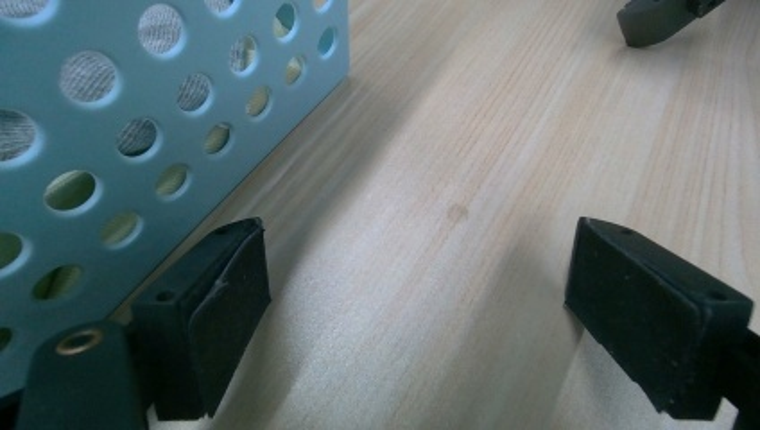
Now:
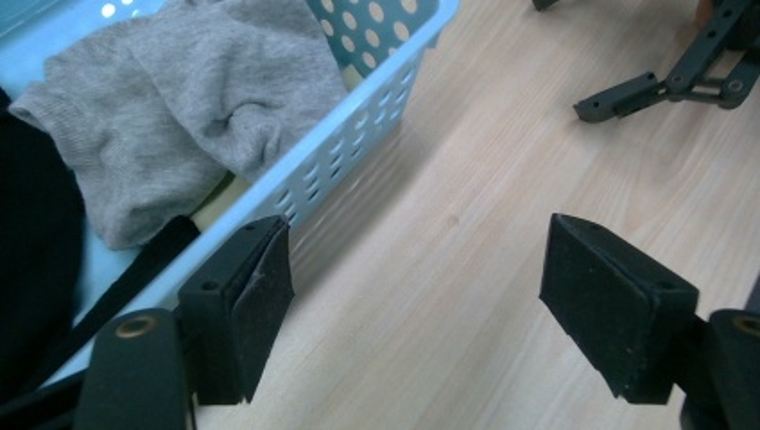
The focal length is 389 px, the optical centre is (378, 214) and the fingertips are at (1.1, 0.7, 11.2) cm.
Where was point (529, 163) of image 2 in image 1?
[568, 111]
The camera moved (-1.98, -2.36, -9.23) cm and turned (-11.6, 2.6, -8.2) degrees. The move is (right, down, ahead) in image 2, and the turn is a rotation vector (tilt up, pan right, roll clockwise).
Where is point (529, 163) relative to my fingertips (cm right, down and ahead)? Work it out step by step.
Same point in image 1: (568, 111)
Lens distortion: small
With the camera's turn undone = (568, 111) rotated by (11.6, -2.6, 8.2) degrees = (578, 54)
Shift in y = 54 - 163 = -109 px
Pixels from centre = 54 - 214 = -160 px
Depth = (focal length * move down - pixels from centre * move ahead) / shift = (389 * (-2.36) - (-160) * (-9.23)) / (-109) = (-918.04 - 1476.8) / (-109) = -2394.84 / (-109) = 22.0 cm
Right of the camera = (x - centre x) * depth / focal length = (529 - 378) * 22.0 / 389 = 8.5 cm
Down from the camera = (y - centre y) * depth / focal length = (163 - 214) * 22.0 / 389 = -2.9 cm
From the fingertips = (right, down, depth) - fingertips = (8.5, -2.9, 22.0) - (1.1, 0.7, 11.2) = (7.4, -3.6, 10.8) cm
Between the fingers? no
